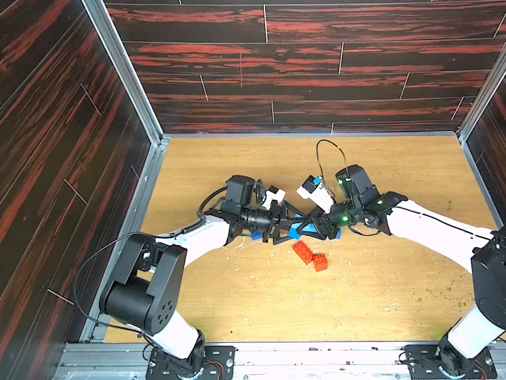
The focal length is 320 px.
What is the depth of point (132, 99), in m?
1.090
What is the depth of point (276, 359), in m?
0.768
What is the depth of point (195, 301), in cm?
84.7
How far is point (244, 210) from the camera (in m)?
0.771
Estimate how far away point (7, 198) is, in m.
0.618
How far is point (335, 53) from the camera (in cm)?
97.2
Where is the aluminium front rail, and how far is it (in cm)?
(263, 370), 75.2 cm
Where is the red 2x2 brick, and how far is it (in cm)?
(320, 262), 87.3 cm
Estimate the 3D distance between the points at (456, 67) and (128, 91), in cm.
106.8
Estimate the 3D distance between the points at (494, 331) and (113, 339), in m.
0.840
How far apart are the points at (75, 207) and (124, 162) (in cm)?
25.5
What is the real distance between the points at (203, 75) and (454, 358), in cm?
100.6
